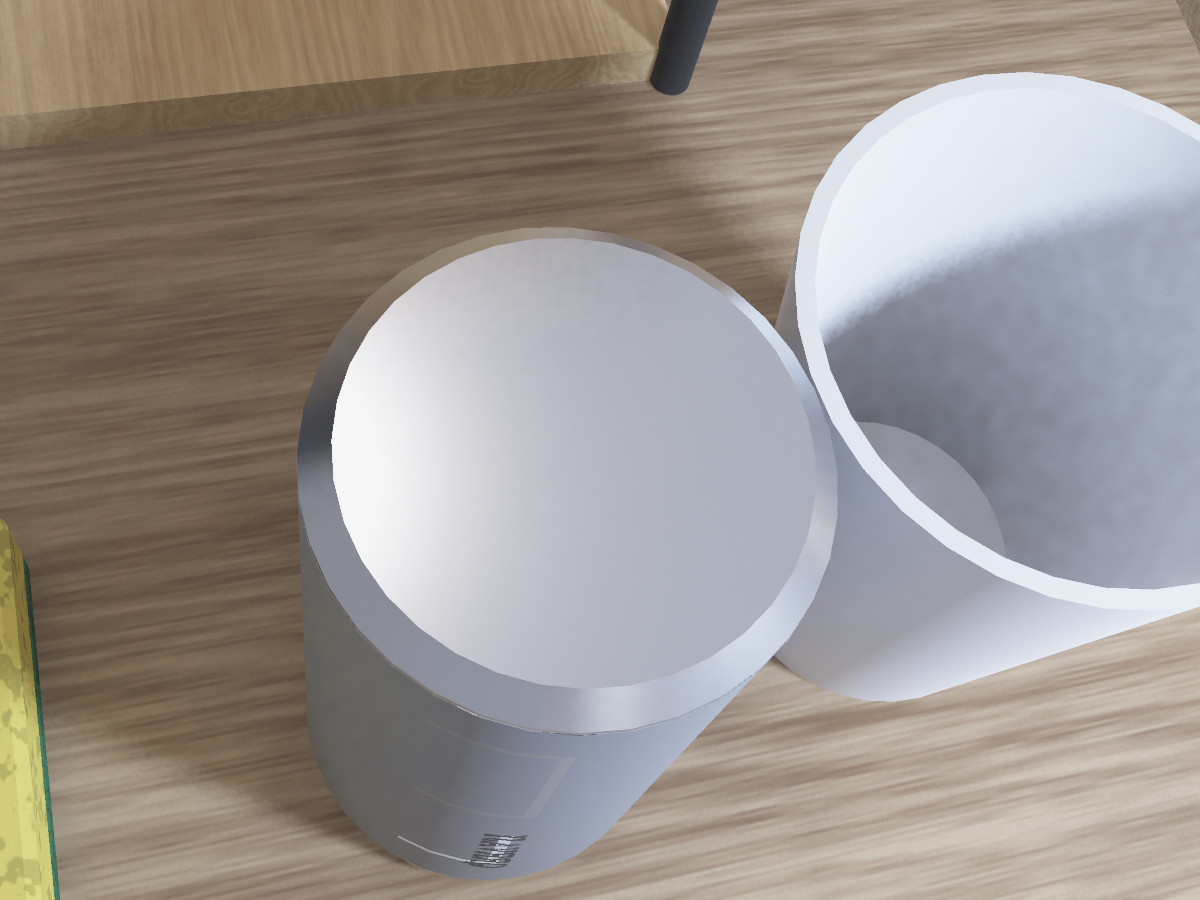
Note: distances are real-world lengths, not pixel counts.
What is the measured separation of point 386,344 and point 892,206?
10.8 cm

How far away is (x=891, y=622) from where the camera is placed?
0.251 metres

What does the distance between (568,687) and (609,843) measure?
125mm

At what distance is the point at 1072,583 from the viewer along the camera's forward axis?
21.2 cm

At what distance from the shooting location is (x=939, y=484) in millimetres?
326

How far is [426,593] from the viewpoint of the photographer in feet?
0.576

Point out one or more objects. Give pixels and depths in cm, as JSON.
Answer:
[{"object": "can", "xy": [545, 538], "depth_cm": 18.0}]

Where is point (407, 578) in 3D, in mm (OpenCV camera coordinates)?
(-22, 14, 176)

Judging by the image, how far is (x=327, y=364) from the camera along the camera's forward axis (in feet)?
0.617

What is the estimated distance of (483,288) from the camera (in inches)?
7.56

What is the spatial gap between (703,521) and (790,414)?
19mm

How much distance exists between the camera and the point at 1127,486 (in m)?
0.284

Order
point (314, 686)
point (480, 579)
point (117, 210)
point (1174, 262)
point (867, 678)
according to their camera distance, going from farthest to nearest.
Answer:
point (117, 210) → point (867, 678) → point (1174, 262) → point (314, 686) → point (480, 579)

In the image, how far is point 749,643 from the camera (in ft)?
0.593

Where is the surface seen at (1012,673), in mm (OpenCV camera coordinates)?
(83, 45, 316)

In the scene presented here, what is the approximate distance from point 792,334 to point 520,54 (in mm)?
143

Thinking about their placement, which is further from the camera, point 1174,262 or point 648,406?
point 1174,262
